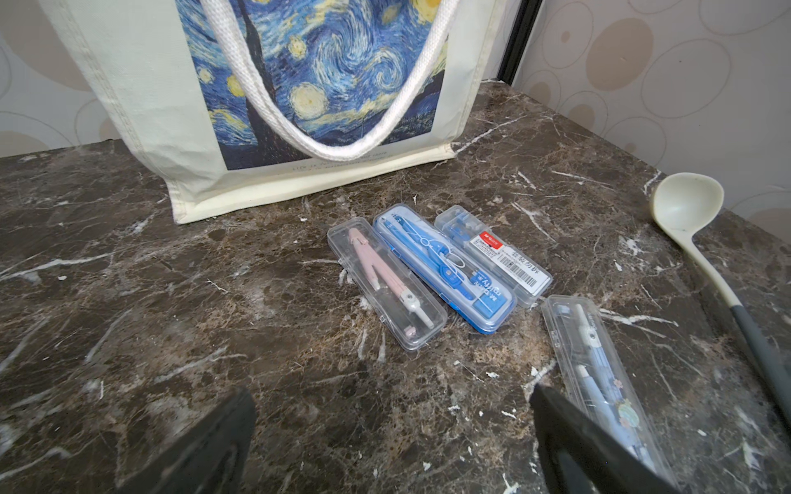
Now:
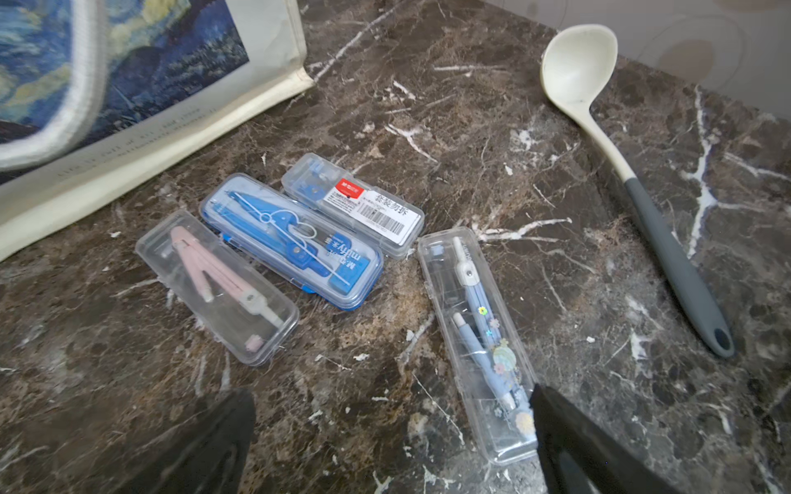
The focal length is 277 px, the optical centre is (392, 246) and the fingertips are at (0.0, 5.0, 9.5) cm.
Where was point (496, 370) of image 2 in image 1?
[621, 423]
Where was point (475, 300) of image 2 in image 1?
[598, 359]
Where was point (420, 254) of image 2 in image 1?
[543, 309]
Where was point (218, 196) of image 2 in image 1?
[387, 216]
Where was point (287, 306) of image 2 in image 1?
[437, 313]
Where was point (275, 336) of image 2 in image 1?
[429, 333]
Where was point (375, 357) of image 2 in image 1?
[504, 379]
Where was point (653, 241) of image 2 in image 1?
[762, 365]
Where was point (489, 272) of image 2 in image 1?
[610, 341]
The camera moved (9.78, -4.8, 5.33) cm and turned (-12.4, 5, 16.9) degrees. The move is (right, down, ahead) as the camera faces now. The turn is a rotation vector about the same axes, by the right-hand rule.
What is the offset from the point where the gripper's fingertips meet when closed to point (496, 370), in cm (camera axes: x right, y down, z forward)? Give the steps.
In image 1: (621, 423)
Lens distortion: small
Without the rotation = (621, 423) rotated by (12.4, -5, -16.9) degrees = (595, 282)
Shift in x = 595 - 496 = 99 px
Pixels from centre = 595 - 392 = 203 px
Depth = (focal length · move right - pixels from centre · move ahead) / shift = (277 · 9.78 - 203 · 5.33) / 99 = (2709.06 - 1081.99) / 99 = 1627.07 / 99 = 16.4 cm
Right of the camera ≈ 6.2 cm
Down from the camera ≈ 7.0 cm
Offset = (right, down, depth) - fingertips = (6.2, 7.0, 16.4) - (0.0, 5.0, 9.5) = (6.2, 2.0, 6.9) cm
Between the fingers? no
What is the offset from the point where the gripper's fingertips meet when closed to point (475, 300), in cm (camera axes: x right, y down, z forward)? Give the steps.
In image 1: (598, 359)
Lens distortion: small
Without the rotation = (598, 359) rotated by (12.4, -5, -16.9) degrees = (569, 236)
Shift in x = 569 - 475 = 94 px
Pixels from centre = 569 - 392 = 177 px
Depth = (focal length · move right - pixels from centre · move ahead) / shift = (277 · 9.78 - 177 · 5.33) / 94 = (2709.06 - 943.41) / 94 = 1765.65 / 94 = 18.8 cm
Right of the camera ≈ 5.7 cm
Down from the camera ≈ 3.4 cm
Offset = (right, down, depth) - fingertips = (5.7, 3.4, 18.8) - (0.0, 5.0, 9.5) = (5.7, -1.6, 9.3) cm
Between the fingers? no
